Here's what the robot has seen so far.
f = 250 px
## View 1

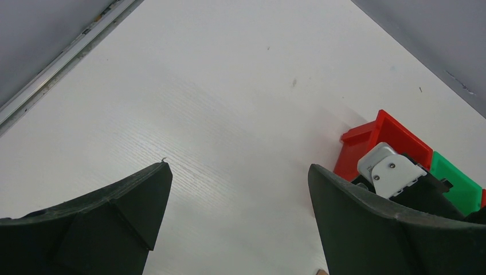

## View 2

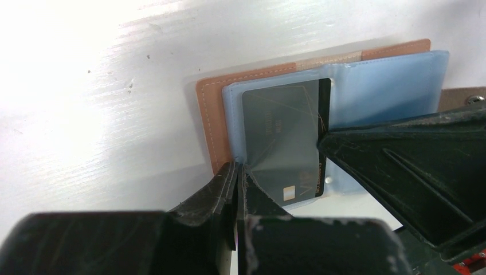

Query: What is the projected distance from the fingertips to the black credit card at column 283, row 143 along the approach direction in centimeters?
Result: 1.7 cm.
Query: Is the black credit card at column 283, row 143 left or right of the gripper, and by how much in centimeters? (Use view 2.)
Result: Right: 2.8 cm.
